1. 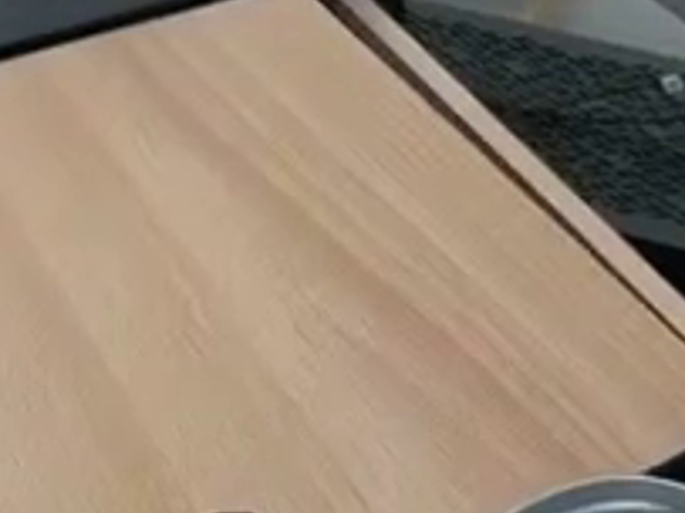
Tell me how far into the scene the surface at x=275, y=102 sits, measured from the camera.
13in
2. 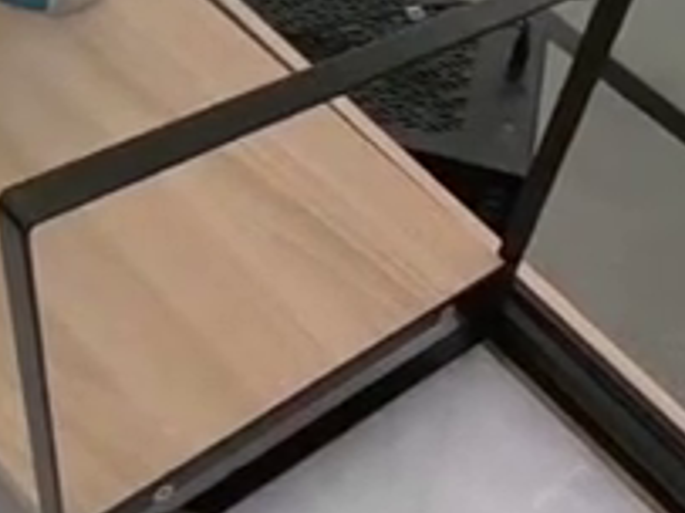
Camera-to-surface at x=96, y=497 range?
13in
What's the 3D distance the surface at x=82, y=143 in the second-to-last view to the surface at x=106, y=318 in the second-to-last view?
3in
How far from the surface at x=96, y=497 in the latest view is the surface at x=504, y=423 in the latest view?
7in
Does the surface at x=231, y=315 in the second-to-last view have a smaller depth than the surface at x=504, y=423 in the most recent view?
yes
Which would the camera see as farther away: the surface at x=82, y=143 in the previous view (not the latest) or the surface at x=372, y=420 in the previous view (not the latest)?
the surface at x=82, y=143 in the previous view (not the latest)
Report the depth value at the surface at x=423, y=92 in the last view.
40in
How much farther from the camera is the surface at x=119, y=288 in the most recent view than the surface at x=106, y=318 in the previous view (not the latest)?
5in
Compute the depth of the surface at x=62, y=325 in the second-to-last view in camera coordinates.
10in
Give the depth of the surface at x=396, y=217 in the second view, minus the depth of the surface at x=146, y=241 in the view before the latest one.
6in
